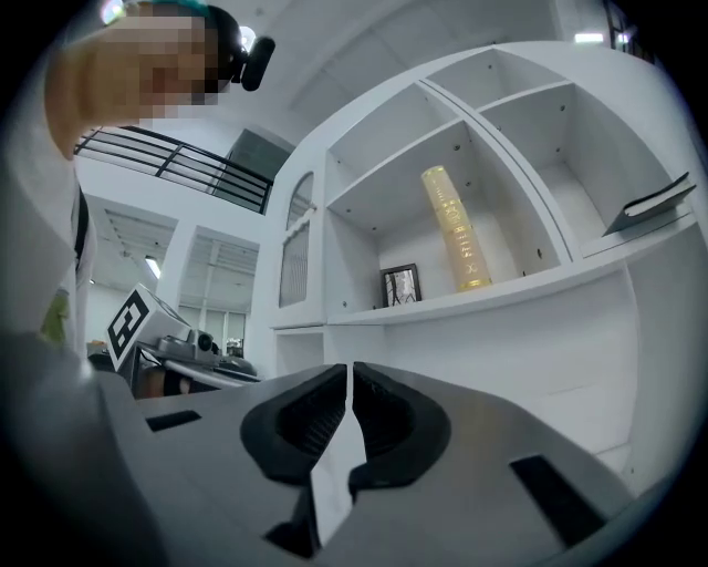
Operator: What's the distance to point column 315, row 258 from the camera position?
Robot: 0.403 meters
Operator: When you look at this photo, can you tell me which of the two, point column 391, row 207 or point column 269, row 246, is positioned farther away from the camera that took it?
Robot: point column 269, row 246
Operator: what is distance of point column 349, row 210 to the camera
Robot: 0.472 meters
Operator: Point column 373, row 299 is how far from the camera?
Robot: 0.500 meters
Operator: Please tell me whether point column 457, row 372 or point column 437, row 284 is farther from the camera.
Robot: point column 437, row 284
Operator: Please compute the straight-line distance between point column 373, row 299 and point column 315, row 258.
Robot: 0.213 meters
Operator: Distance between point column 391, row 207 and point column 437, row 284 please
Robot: 0.256 meters
